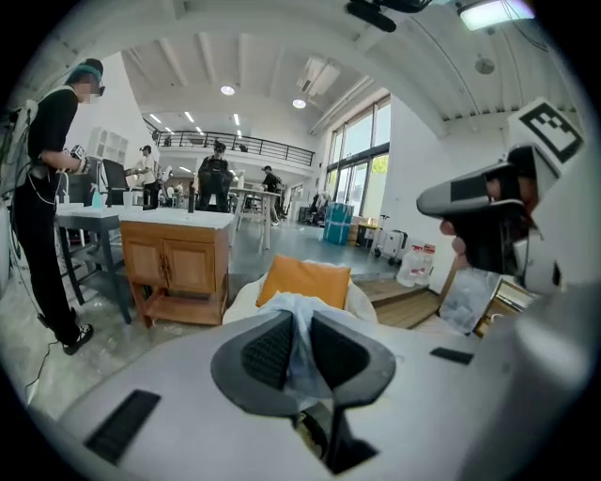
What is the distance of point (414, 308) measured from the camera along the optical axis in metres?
1.265

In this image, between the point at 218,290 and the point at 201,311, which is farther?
the point at 201,311

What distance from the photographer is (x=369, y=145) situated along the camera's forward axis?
3696 mm

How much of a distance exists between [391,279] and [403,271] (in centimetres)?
20.1

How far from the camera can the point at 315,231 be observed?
4.506 meters

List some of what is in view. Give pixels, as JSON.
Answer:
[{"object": "pale cloth", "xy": [293, 303]}]

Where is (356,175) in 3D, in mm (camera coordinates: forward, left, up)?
(4366, -1906, 2214)

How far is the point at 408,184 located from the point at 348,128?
13.488 feet

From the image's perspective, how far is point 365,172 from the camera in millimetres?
3879

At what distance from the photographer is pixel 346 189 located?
15.718 ft

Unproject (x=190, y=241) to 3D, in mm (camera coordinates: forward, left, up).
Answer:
(588, 530, -6)

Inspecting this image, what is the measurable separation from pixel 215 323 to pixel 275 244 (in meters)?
1.576

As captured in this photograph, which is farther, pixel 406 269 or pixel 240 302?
pixel 406 269

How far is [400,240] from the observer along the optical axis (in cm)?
201.8

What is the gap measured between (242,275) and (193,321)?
1.666 feet

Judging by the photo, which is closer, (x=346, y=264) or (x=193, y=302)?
(x=193, y=302)

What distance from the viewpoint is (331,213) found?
3114mm

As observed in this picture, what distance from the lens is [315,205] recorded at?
5.912 m
